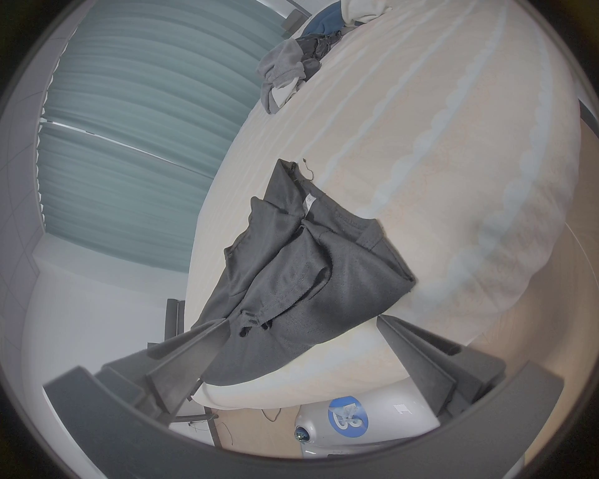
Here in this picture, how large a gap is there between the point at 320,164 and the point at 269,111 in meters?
0.447

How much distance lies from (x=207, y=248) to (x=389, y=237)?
679 millimetres

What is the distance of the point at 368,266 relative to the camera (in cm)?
10.7

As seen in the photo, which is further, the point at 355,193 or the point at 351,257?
the point at 355,193

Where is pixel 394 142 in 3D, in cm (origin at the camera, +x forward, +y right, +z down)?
(11.8, 8.5, -8.7)

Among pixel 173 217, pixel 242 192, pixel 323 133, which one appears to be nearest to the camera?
pixel 323 133

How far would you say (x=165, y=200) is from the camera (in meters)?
1.435

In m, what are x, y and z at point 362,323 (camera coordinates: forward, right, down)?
(0.110, 0.049, 0.064)

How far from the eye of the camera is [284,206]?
0.205 m

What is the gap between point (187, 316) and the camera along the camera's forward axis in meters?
0.726

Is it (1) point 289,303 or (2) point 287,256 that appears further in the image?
(2) point 287,256

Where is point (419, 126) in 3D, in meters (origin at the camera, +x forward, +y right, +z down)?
(0.100, 0.103, -0.097)

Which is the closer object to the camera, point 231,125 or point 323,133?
point 323,133

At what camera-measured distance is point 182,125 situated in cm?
106.4

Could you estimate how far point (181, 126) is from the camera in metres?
1.062

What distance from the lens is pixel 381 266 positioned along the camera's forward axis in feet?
0.329

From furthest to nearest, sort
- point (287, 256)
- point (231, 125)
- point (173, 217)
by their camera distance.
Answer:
1. point (173, 217)
2. point (231, 125)
3. point (287, 256)

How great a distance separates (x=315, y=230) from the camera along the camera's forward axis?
152 millimetres

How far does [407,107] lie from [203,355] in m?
0.247

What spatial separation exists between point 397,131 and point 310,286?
16.2cm

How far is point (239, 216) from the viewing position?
0.370m

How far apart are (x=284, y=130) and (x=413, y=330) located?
1.265 ft

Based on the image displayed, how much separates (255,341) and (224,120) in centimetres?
169.6
